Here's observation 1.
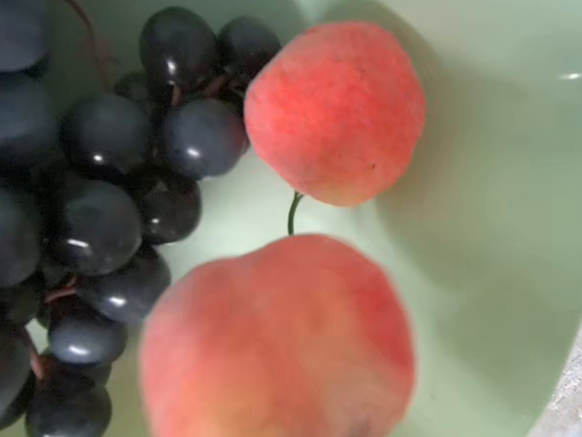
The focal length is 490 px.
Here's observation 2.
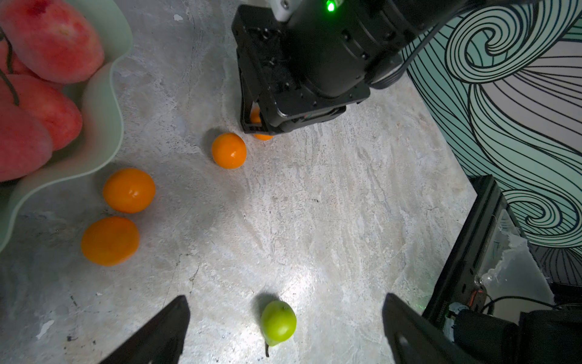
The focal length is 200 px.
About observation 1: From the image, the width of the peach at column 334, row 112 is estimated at 3.8 centimeters.
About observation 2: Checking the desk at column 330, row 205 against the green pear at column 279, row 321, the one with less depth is the green pear.
